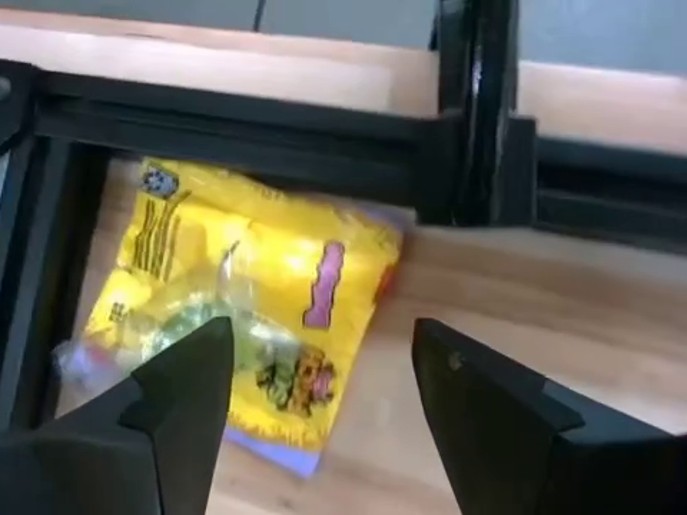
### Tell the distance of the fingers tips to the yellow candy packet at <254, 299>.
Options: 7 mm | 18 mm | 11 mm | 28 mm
28 mm

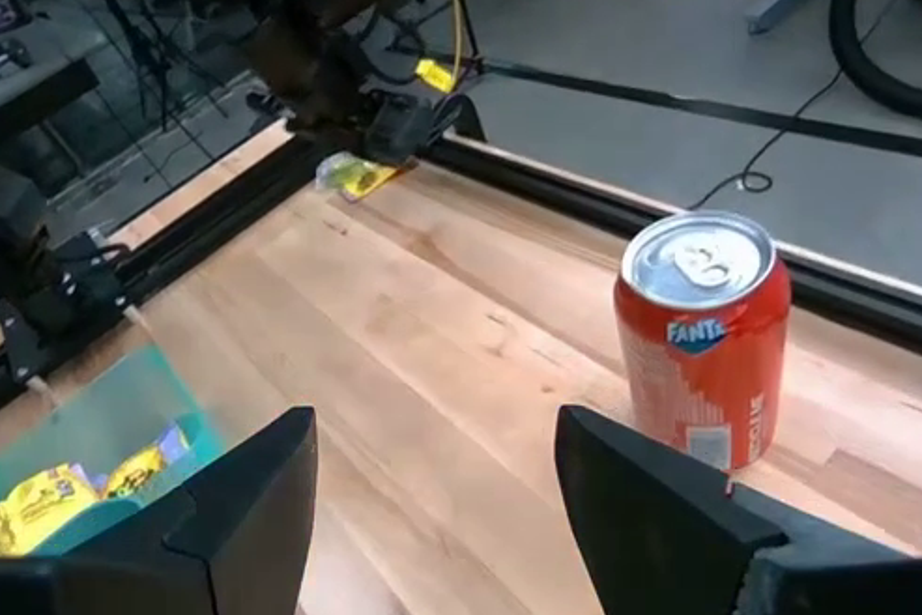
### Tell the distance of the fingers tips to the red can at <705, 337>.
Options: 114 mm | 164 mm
164 mm

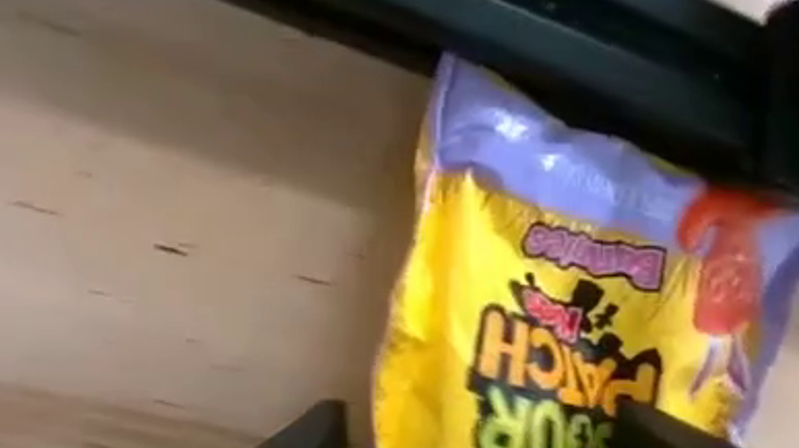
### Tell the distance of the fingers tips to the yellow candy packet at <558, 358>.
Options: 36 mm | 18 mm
18 mm

